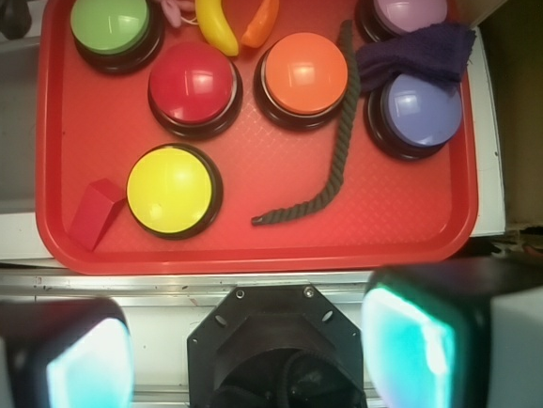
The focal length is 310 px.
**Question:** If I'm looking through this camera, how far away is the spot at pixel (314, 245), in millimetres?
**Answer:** Maybe 295 millimetres.

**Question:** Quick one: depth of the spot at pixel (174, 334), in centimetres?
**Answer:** Roughly 27.5 centimetres.

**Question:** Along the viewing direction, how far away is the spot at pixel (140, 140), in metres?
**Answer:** I'd say 0.285 metres.

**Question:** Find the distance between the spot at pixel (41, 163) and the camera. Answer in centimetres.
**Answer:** 26.4 centimetres, roughly.

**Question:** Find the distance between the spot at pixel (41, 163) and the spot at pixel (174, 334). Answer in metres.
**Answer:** It's about 0.200 metres.

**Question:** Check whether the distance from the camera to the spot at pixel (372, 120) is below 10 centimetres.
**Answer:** No.

